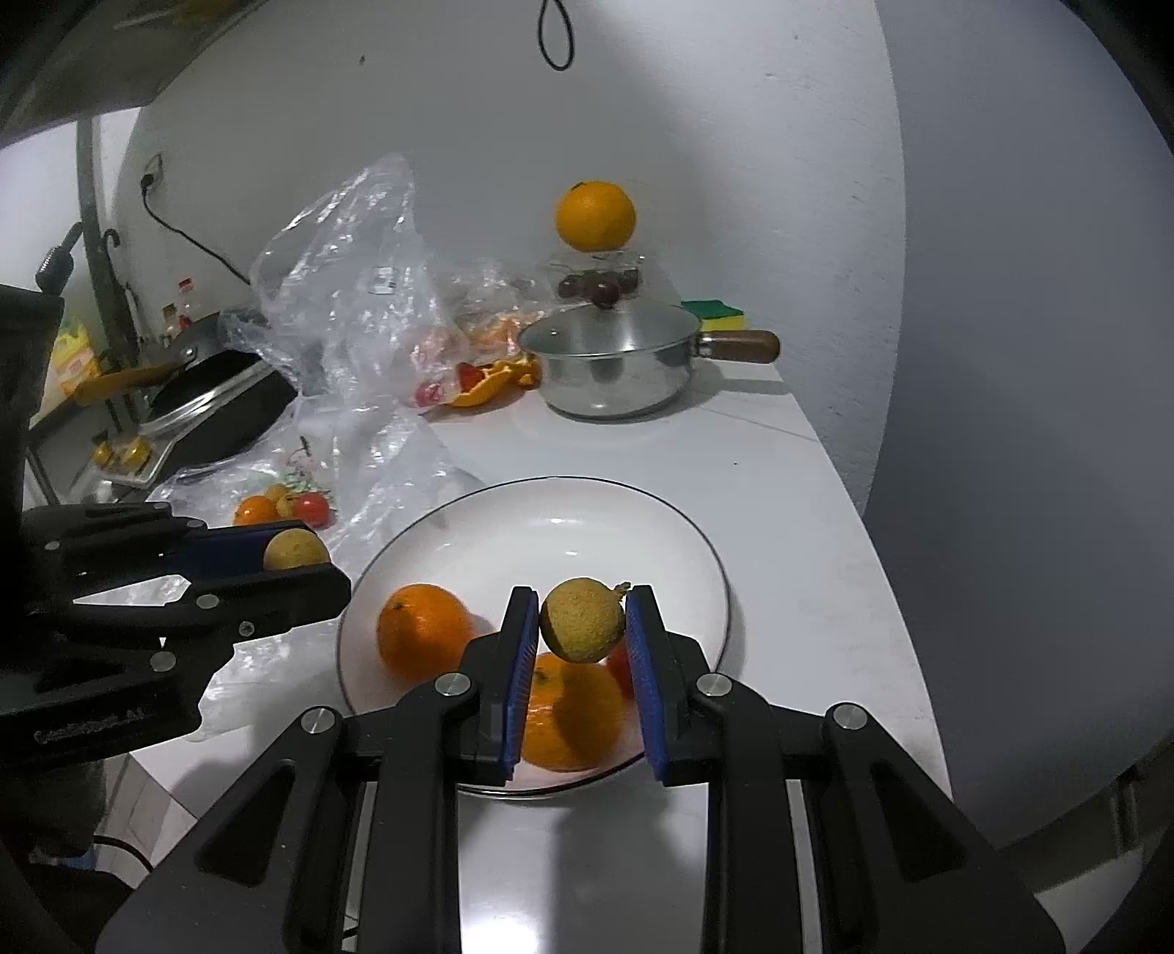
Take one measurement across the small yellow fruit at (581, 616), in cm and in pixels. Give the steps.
True size: about 2.4 cm
Edge pixels: (577, 664), (586, 577)
Apparent size = sqrt((586 - 577)^2 + (664 - 577)^2) = 87 px
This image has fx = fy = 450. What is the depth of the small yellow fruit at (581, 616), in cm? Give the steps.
Depth = focal length * true size / apparent size = 450 * 2.4 / 87 = 12.4 cm
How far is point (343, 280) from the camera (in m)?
0.382
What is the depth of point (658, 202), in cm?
53.5
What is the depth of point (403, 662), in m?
0.164
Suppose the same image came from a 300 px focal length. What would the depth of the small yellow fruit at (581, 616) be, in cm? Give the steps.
Depth = focal length * true size / apparent size = 300 * 2.4 / 87 = 8.3 cm
